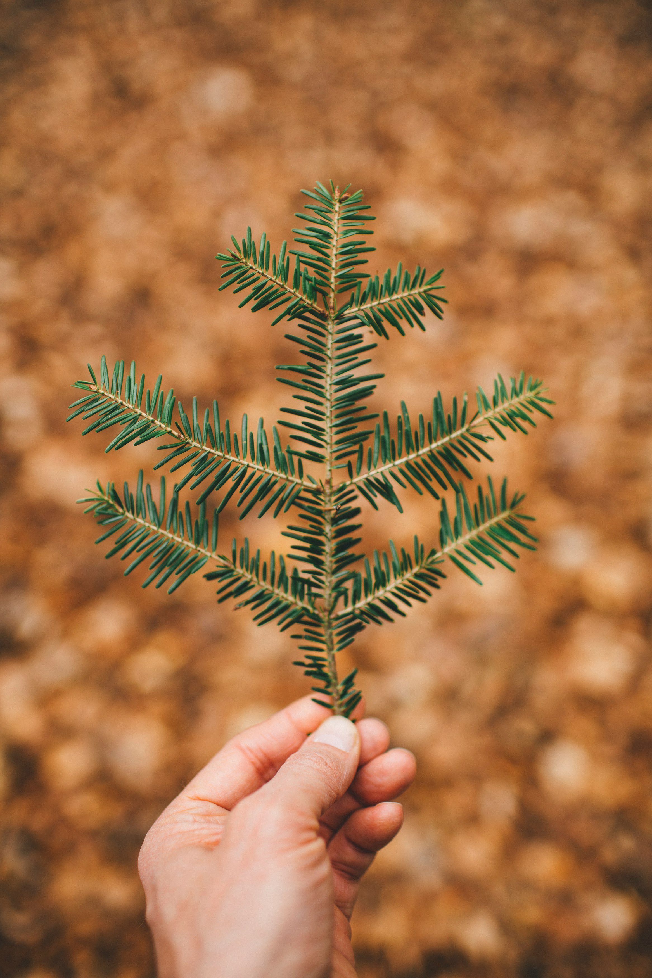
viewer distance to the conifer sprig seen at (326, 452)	24.5 cm.
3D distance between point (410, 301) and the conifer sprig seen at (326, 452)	6.5 cm.
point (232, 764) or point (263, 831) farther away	Point (232, 764).
